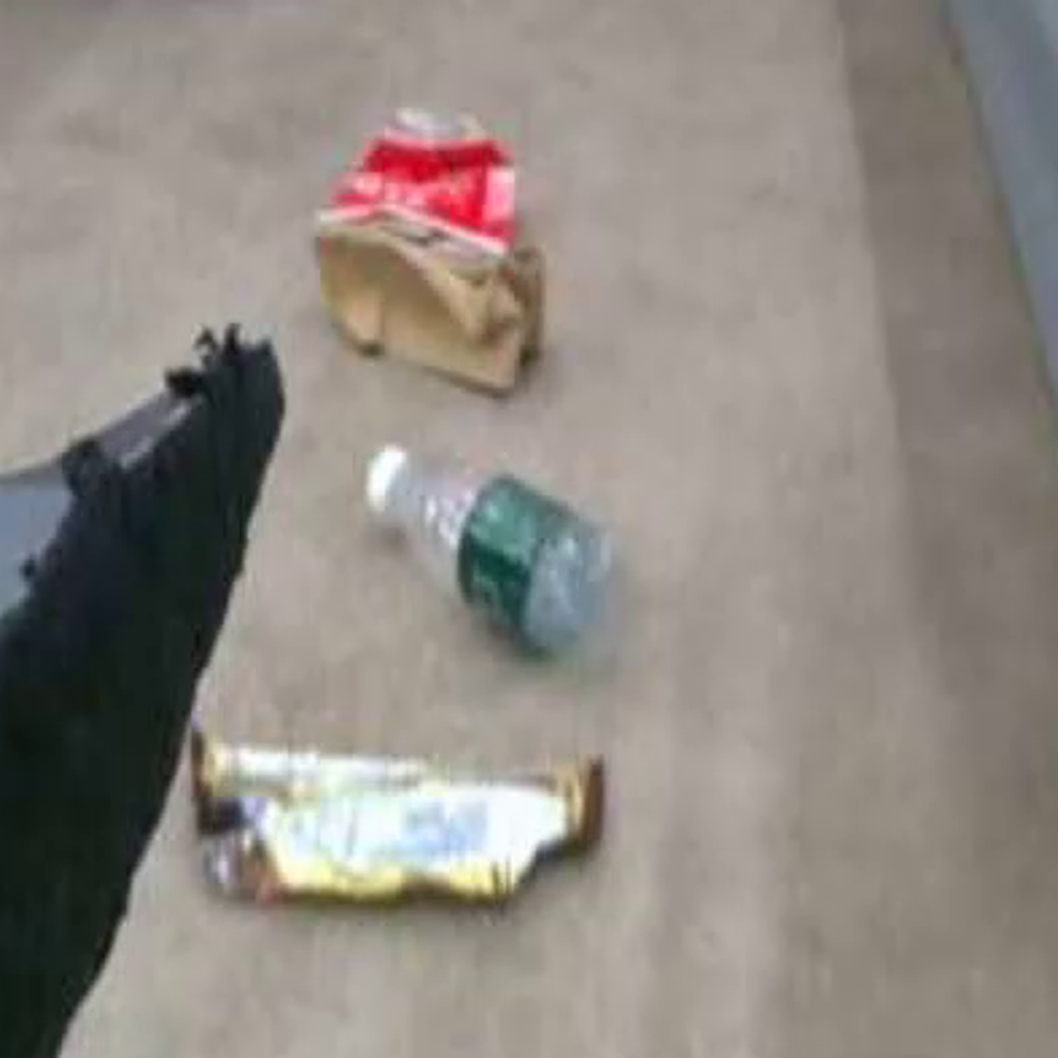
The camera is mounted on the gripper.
For this image, determine the depth of the bottle at 499,545. (Unit: cm) A rough figure will do. Reply in plain English.
It's about 72 cm away.

What depth does the camera see the wrapper at 402,822 at, in cm? A rough figure will do. Reply in plain English.
It's 64 cm away.

What's the biggest dimension of the bottle at 499,545, in cm? A rough figure will do. Reply in plain English.
I'd put the bottle at 499,545 at 16 cm.

